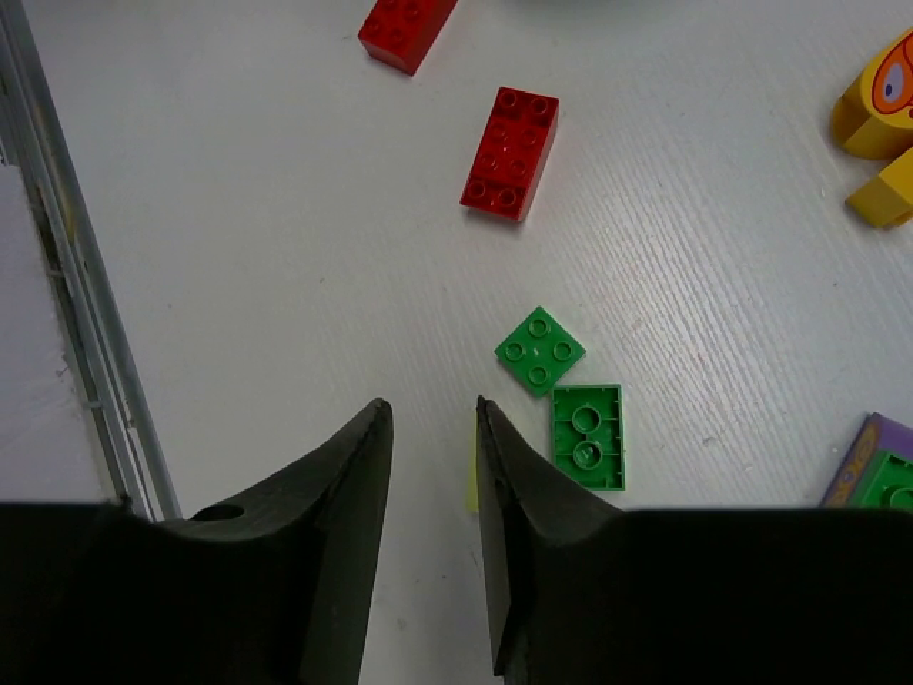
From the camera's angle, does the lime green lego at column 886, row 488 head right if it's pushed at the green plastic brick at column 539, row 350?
no
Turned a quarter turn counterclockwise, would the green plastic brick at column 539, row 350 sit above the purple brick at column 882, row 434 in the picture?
no
